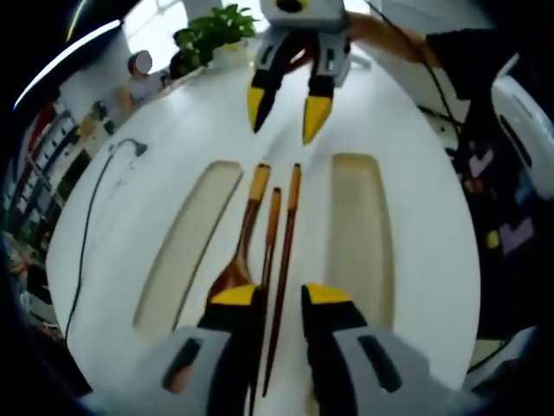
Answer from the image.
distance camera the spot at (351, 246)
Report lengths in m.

0.145 meters.

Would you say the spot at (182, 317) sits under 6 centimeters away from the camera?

No.

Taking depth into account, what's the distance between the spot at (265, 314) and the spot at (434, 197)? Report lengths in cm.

The distance is about 21.7 centimeters.

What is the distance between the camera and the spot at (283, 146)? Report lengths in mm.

Roughly 232 millimeters from the viewpoint.

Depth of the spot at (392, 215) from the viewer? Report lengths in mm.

That's 155 millimeters.

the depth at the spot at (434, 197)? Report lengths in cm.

It's 15.7 centimeters away.

